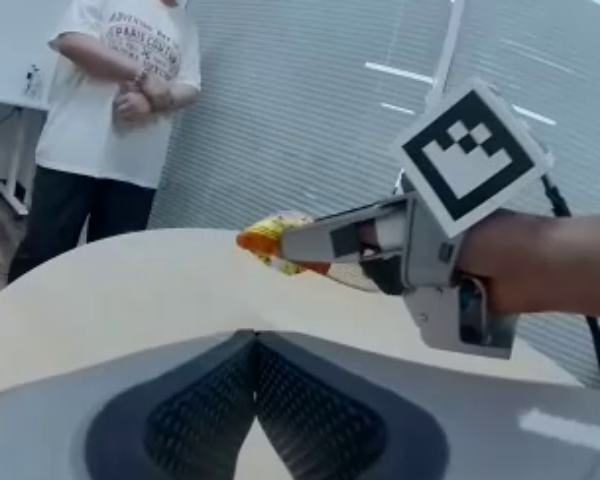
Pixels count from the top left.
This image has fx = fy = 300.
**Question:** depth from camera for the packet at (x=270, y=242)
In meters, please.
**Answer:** 0.241 meters

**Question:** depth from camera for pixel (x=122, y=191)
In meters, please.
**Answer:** 0.836 meters

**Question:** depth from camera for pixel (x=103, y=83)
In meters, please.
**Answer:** 0.633 meters

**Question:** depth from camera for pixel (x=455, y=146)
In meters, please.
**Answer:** 0.151 meters

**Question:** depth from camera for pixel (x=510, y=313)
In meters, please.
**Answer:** 0.191 meters

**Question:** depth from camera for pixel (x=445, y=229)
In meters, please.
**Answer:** 0.162 meters

